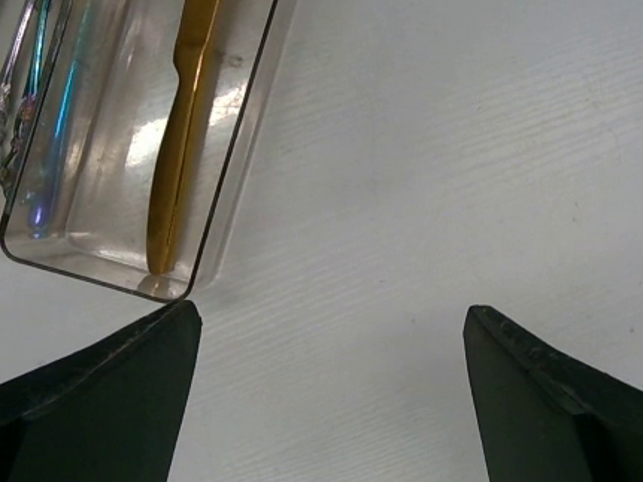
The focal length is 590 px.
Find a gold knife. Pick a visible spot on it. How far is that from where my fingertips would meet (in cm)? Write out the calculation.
Where the fingertips would meet: at (330, 316), depth: about 14.9 cm
Gold knife: at (194, 64), depth: about 27.4 cm
Forward = object depth - fingertip depth = 27.4 - 14.9 = 12.5 cm
Right of the fingertips: about -6.9 cm
Down from the fingertips: about -10.4 cm
Straight-line distance = sqrt(forward^2 + right^2 + down^2) = sqrt(12.5^2 + (-6.9)^2 + (-10.4)^2) = 17.7 cm
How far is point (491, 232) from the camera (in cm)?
30.2
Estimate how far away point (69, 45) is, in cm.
28.1
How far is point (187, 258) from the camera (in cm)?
29.1
